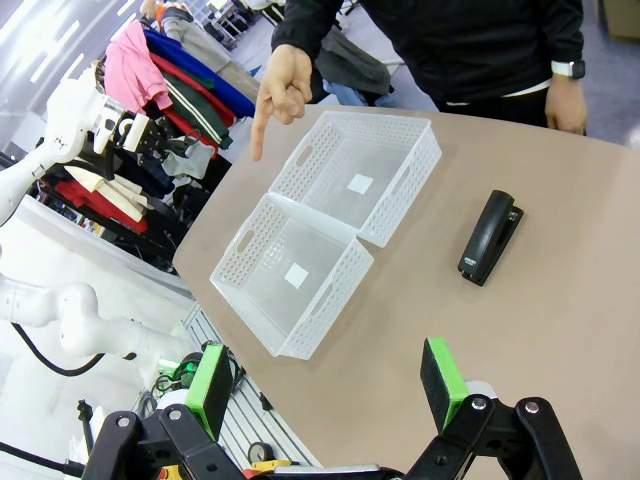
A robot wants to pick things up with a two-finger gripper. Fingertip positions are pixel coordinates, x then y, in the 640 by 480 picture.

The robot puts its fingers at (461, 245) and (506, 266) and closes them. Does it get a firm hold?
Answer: Yes

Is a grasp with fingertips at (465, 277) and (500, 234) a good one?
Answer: No

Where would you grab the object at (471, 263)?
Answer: [[465, 233], [518, 241]]

